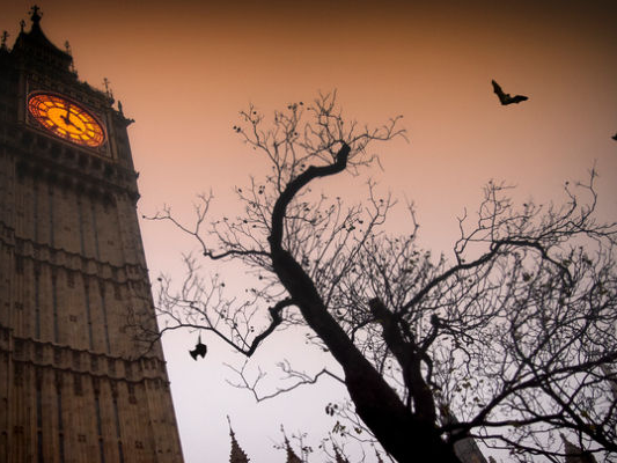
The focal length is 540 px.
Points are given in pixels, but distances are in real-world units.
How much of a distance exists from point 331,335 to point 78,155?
37239 millimetres

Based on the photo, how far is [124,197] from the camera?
39751 millimetres

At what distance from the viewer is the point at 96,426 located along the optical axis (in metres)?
25.5

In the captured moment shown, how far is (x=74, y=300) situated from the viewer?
30551 mm

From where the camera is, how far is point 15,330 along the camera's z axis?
26425 millimetres

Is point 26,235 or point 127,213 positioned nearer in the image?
point 26,235

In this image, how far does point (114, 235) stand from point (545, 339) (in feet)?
114

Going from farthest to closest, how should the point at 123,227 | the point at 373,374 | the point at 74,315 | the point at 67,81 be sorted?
the point at 67,81
the point at 123,227
the point at 74,315
the point at 373,374

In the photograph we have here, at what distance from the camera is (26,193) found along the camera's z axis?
34871mm

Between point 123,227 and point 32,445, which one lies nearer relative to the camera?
point 32,445

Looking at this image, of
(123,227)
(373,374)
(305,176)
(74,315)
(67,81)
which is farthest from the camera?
(67,81)

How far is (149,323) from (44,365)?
6.48 m

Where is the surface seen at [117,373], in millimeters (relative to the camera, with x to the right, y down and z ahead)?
(-10148, 7538, 28423)

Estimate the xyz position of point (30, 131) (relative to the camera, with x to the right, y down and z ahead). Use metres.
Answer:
(-19.77, -7.12, 37.98)

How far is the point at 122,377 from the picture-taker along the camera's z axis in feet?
93.1

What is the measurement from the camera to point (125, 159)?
43.6 meters

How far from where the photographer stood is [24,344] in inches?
1033

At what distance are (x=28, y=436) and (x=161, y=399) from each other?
22.9ft

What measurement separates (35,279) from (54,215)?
6387mm

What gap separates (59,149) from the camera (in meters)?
38.4

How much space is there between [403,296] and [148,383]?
78.6 feet

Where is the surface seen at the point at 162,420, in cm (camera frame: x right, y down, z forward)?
(-746, 968, 2738)

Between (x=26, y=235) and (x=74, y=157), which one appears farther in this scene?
(x=74, y=157)
